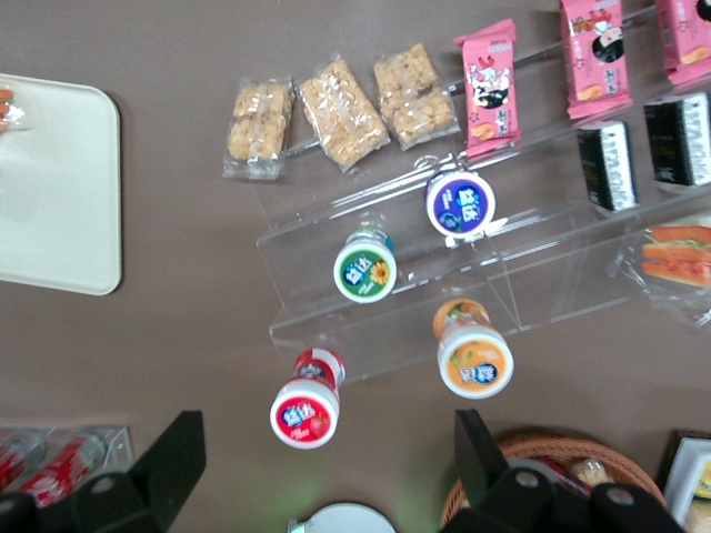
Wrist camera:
Estimate the distance between the camera and the surface at column 633, row 38.
Answer:
Its depth is about 45.5 cm.
How far is the surface at column 532, row 473 from the surface at column 633, row 38?
Answer:
My estimate is 52.9 cm.
From this vantage point, how far off is the surface at column 18, row 435?
Answer:
It's about 64.4 cm away.
So how far away from us is the surface at column 82, row 308 in this picture?
Answer:
Looks like 59.6 cm.
Estimate the camera's range to the surface at column 238, row 422.
Answer:
62.5 cm, roughly.
